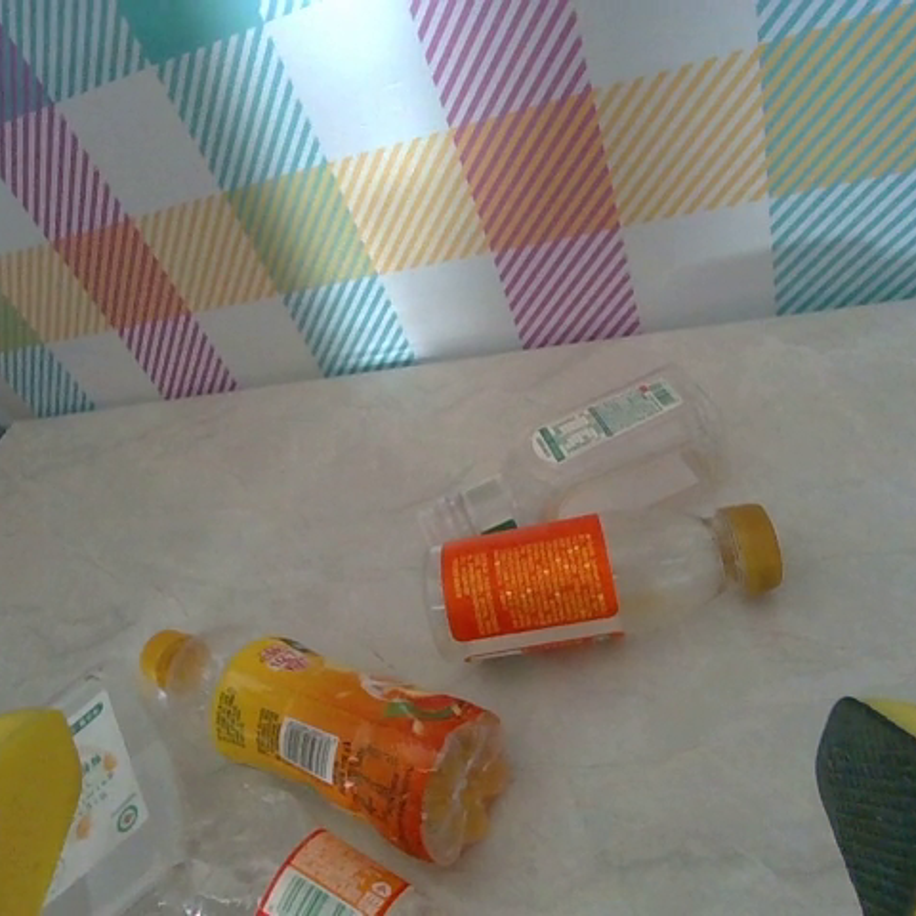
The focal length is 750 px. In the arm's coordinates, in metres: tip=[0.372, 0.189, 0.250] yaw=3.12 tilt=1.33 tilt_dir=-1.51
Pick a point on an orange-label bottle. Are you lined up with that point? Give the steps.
Orange-label bottle: pixel (537, 582)
Spot straight below the gripper: below the image
Offset right in the image ≈ -0.017 m
Offset up in the image ≈ 0.168 m
Image right, in the arm's axes = (cos(yaw), sin(yaw)) = (cos(3.12), sin(3.12)) = (-1.000, 0.022)
Image up, in the arm's axes = (-sin(yaw), cos(yaw)) = (-0.022, -1.000)
Move = offset right × image right + offset up × image up = -0.017 × (-1.000, 0.022) + 0.168 × (-0.022, -1.000) = (0.013, -0.168) m
Goal = tip + move = (0.372, 0.189) + (0.013, -0.168) = (0.385, 0.021) m
Length of the move = √(0.013² + (-0.168)²) = 0.169 m
Lined up (within 0.02 m)? 0.169 ≥ 0.02, so no
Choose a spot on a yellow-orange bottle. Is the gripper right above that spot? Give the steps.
Yellow-orange bottle: pixel (350, 745)
Spot straight below the gripper: below the image
Offset right in the image ≈ -0.100 m
Offset up in the image ≈ 0.106 m
Image right, in the arm's axes = (cos(yaw), sin(yaw)) = (cos(3.12), sin(3.12)) = (-1.000, 0.022)
Image up, in the arm's axes = (-sin(yaw), cos(yaw)) = (-0.022, -1.000)
Move = offset right × image right + offset up × image up = -0.100 × (-1.000, 0.022) + 0.106 × (-0.022, -1.000) = (0.098, -0.108) m
Goal = tip + move = (0.372, 0.189) + (0.098, -0.108) = (0.470, 0.081) m
Length of the move = √(0.098² + (-0.108)²) = 0.146 m
Lined up (within 0.02 m)? 0.146 ≥ 0.02, so no
